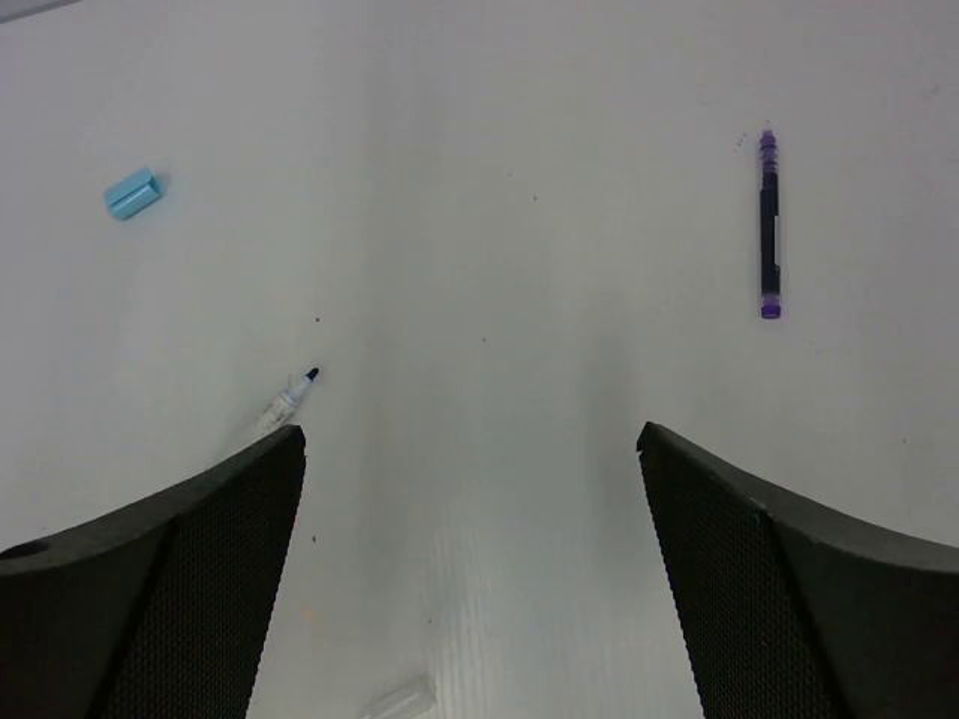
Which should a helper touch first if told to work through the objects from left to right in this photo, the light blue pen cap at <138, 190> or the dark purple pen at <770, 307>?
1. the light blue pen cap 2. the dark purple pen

1. the light blue pen cap

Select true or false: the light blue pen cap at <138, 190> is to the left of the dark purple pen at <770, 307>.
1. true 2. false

1. true

